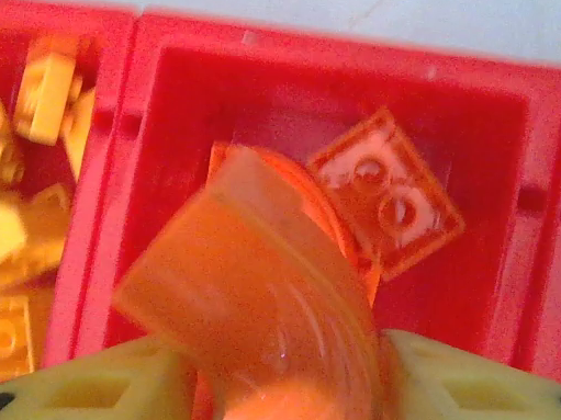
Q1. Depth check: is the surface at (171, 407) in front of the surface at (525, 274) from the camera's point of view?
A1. yes

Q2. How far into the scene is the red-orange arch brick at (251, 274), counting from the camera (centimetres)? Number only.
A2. 7.1

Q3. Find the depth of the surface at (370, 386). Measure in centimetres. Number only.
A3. 7.8

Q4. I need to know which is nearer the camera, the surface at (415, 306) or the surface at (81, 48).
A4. surface at (81, 48)

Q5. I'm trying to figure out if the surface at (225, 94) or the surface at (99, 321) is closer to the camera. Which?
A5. surface at (99, 321)

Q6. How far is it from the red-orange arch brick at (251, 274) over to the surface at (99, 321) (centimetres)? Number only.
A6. 7.9

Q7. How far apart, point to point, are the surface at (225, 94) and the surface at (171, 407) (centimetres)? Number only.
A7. 11.8

